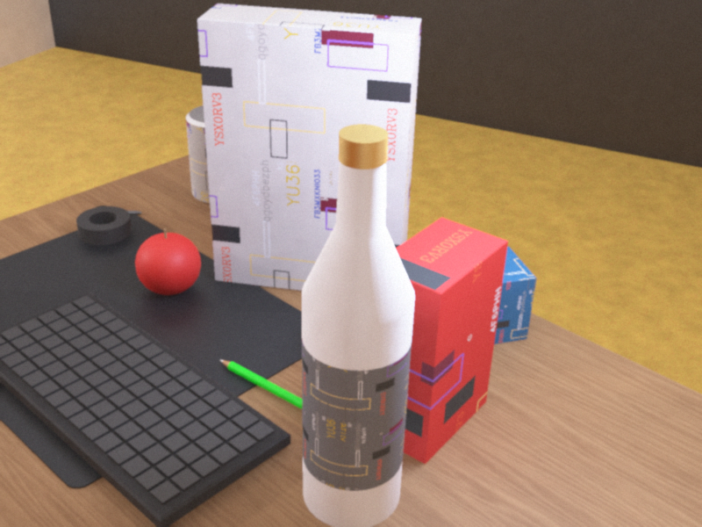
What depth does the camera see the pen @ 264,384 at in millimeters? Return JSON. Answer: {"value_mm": 768}
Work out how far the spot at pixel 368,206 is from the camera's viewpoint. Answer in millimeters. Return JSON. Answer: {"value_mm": 526}
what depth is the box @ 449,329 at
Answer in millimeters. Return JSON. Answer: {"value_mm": 647}
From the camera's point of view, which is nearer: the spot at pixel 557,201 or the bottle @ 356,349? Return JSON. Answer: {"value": "bottle @ 356,349"}
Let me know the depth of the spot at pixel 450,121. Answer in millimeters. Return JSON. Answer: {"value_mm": 3723}
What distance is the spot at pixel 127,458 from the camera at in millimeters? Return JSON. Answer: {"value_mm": 671}
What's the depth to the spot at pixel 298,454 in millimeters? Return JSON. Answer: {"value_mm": 706}
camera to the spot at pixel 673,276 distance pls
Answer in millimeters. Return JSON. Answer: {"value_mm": 2662}
